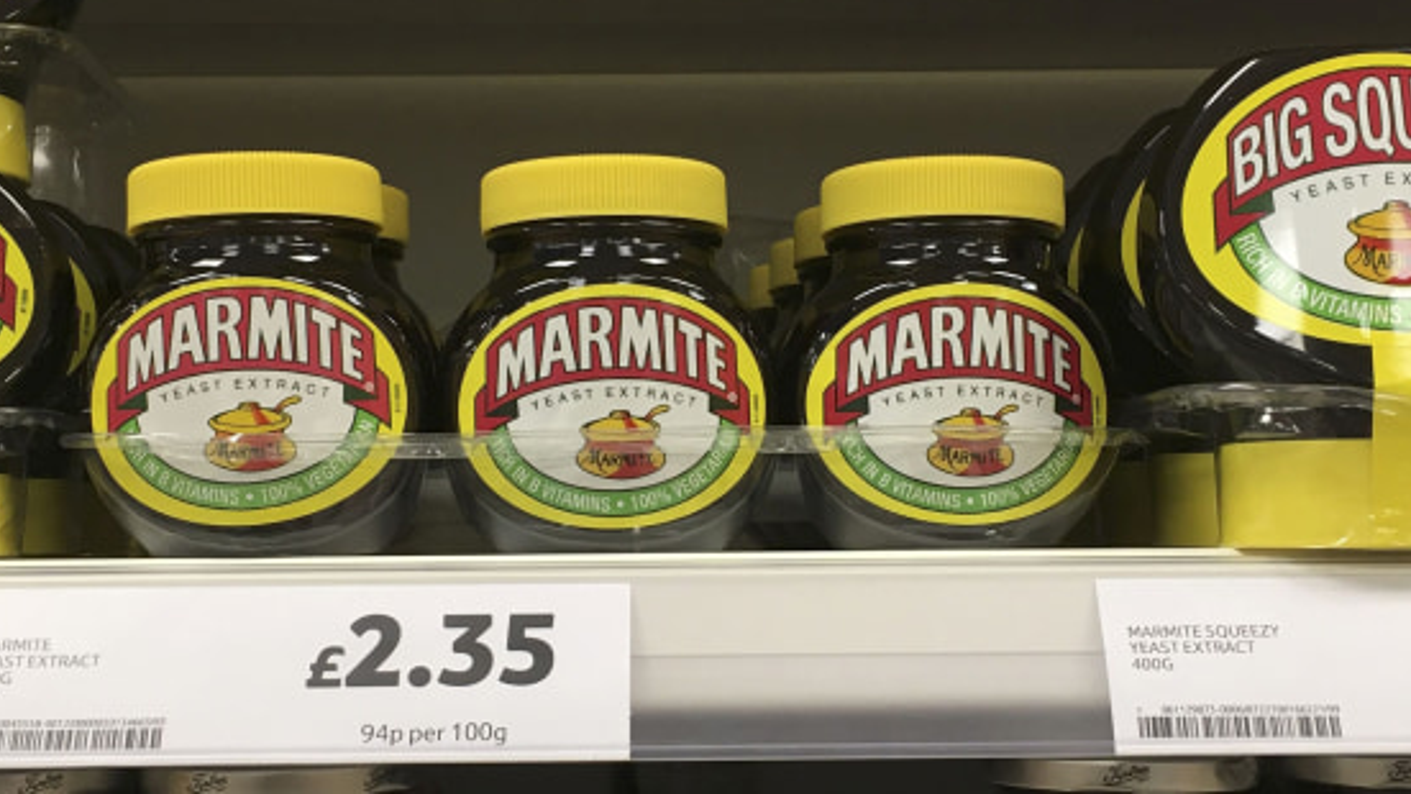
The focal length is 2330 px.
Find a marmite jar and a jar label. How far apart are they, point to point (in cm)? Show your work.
Marmite jar: pixel (1371, 285), depth: about 56.3 cm
Jar label: pixel (1381, 203), depth: about 56.7 cm
Difference across the image: about 2.0 cm
Depth difference = 56.7 - 56.3 = 0.4 cm
Straight-line distance = sqrt(difference across the image^2 + depth difference^2) = sqrt(2.0^2 + 0.4^2) = 2.0 cm
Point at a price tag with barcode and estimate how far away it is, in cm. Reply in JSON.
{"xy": [288, 677], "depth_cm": 53.0}
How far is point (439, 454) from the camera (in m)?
0.57
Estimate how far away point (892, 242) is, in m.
0.61
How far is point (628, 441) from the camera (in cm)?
57.6
